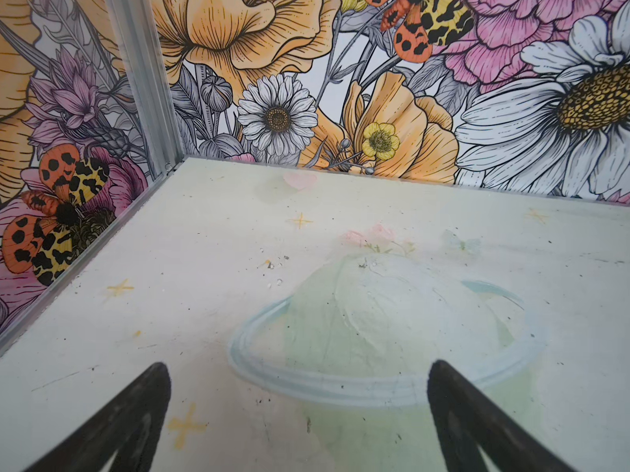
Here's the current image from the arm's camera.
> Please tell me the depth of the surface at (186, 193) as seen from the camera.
350 mm.
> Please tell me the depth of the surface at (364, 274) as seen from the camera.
277 mm.
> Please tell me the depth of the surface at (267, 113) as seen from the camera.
419 mm.
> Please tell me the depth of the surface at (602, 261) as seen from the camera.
327 mm.
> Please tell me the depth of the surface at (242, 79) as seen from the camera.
391 mm.
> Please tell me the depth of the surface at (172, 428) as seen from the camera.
168 mm.
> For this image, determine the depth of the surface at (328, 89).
391 mm.
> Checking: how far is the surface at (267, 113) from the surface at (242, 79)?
58 mm.
